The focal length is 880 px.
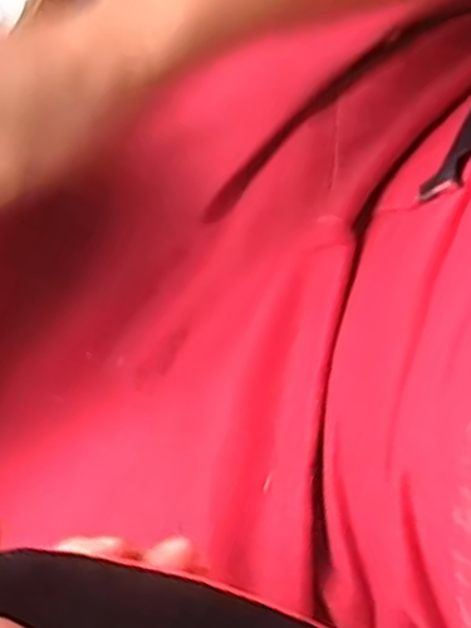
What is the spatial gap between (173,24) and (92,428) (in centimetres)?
23.9

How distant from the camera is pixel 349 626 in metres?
0.379

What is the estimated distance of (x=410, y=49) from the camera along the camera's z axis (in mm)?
419

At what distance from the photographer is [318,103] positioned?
1.455ft

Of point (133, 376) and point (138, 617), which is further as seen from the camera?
point (133, 376)

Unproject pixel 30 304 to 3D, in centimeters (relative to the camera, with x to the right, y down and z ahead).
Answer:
(-11.3, -0.5, 48.0)

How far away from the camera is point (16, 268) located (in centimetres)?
47.9

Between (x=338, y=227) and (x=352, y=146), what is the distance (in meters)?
0.064

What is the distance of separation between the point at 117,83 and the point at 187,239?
6.79 inches

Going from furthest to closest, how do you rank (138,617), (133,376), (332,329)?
(133,376) → (332,329) → (138,617)

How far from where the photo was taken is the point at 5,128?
1.023 ft

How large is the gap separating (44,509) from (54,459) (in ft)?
0.087

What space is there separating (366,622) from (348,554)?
27 mm

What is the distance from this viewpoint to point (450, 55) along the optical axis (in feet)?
1.356

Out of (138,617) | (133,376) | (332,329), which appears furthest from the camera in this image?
(133,376)

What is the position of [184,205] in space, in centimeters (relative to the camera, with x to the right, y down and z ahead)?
(-2.8, -5.9, 47.6)

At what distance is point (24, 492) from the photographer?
1.501 feet

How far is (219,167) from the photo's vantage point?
467 mm

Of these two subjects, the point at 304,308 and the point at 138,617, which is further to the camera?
the point at 304,308

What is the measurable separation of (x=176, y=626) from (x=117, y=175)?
246 millimetres

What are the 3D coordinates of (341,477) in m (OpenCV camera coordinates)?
(0.043, 0.068, 0.377)

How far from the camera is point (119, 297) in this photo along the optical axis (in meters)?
0.485

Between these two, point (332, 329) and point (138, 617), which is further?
point (332, 329)
